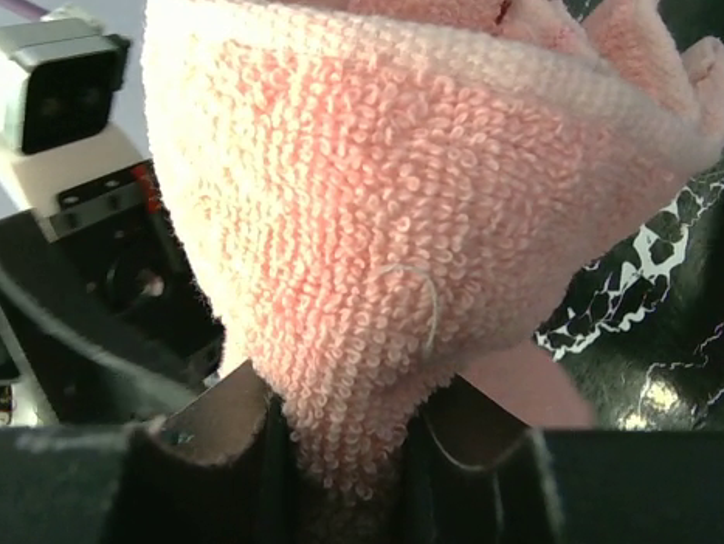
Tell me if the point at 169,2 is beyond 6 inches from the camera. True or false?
False
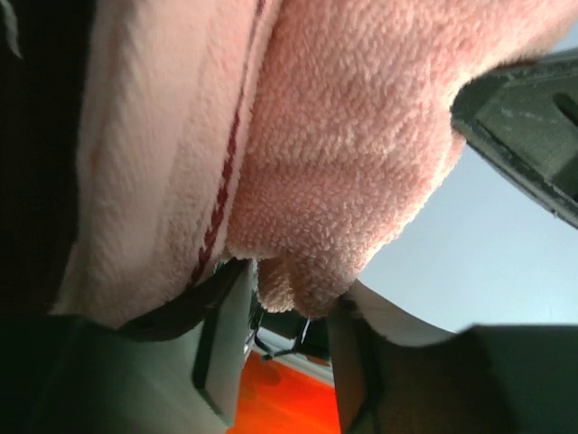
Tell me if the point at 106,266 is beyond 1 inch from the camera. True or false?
True
